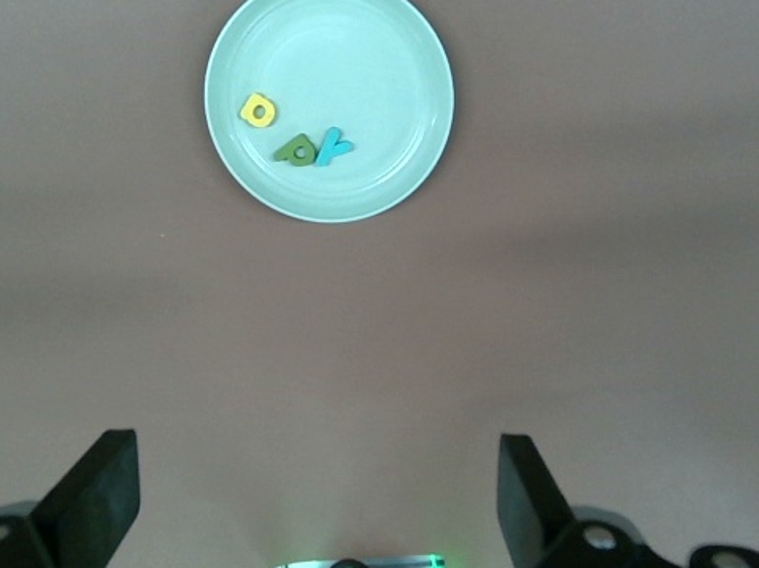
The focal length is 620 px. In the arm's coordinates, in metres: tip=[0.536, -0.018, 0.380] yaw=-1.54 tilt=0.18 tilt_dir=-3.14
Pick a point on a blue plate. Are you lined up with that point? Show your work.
Blue plate: pixel (337, 48)
Spot straight below the gripper: (349, 165)
Error right in the picture ≈ -0.008 m
Error up in the picture ≈ 0.096 m
Picture right, in the arm's axes = (cos(yaw), sin(yaw)) = (cos(-1.54), sin(-1.54)) = (0.031, -1.000)
Picture up, in the arm's axes = (-sin(yaw), cos(yaw)) = (1.000, 0.031)
Move = error right × picture right + error up × picture up = -0.008 × (0.031, -1.000) + 0.096 × (1.000, 0.031) = (0.096, 0.011) m
New position = tip + move = (0.536, -0.018) + (0.096, 0.011) = (0.632, -0.007) m
Length of the move = √(0.096² + 0.011²) = 0.097 m
Lined up (within 0.02 m)? 0.097 ≥ 0.02, so no
